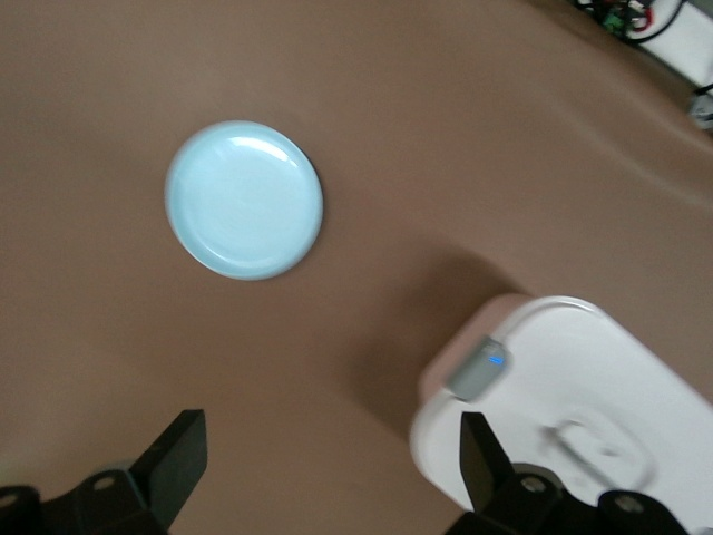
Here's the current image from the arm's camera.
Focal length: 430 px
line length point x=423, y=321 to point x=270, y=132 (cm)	30.4
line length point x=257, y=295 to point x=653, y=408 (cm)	45.6
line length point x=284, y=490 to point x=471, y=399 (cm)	34.3
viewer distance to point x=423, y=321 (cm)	56.6
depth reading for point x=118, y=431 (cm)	59.2
